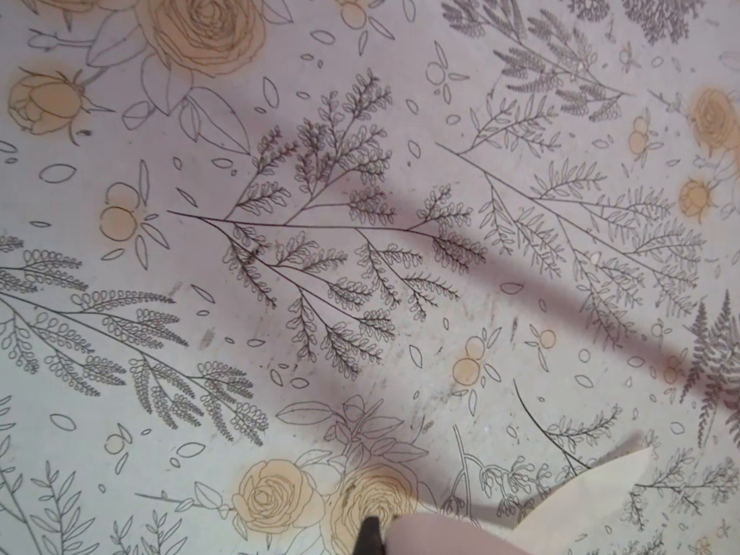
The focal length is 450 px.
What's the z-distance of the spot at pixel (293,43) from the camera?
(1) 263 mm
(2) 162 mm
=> (2) 162 mm
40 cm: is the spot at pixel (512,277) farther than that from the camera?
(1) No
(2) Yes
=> (1) No
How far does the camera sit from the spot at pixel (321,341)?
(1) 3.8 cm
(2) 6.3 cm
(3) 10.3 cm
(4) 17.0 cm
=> (4) 17.0 cm
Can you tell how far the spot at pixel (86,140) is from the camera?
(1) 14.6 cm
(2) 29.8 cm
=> (1) 14.6 cm
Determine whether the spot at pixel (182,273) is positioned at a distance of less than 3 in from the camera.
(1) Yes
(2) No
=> (2) No
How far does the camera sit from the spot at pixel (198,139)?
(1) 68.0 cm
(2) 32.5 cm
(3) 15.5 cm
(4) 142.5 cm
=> (3) 15.5 cm
